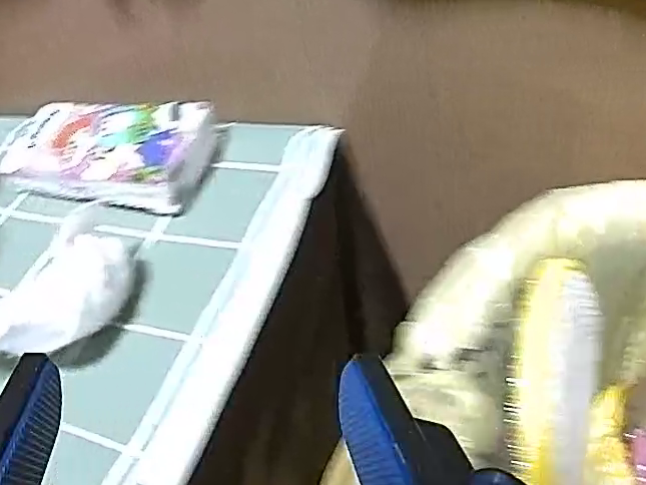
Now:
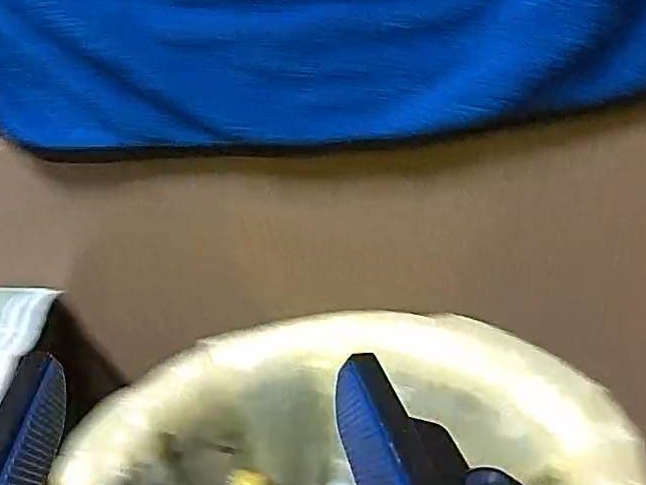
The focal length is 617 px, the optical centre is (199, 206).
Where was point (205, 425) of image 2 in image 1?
hidden
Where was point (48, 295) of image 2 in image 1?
[333, 133]
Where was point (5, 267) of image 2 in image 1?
[275, 98]
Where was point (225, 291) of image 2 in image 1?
[543, 143]
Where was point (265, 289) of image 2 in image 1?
[587, 145]
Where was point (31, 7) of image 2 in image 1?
out of view
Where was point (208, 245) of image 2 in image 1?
[541, 86]
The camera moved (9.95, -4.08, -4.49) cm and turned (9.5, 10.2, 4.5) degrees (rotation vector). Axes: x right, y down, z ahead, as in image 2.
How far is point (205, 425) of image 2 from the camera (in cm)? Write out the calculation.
Match in image 1: hidden, so can't triangulate
Depth: about 26.6 cm
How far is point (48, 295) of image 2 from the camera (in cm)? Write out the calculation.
Match in image 1: (333, 133)
Lens distortion: small
With the camera's turn undone = (333, 133) rotated by (-9.5, -10.2, -4.5) degrees = (219, 231)
Shift in x = 219 - 48 = 171 px
Pixels from centre = 219 - 199 = 20 px
Depth = (focal length * move right - pixels from centre * move ahead) / shift = (617 * 9.95 - 20 * (-4.49)) / 171 = (6139.15 - (-89.8)) / 171 = 6228.95 / 171 = 36.4 cm
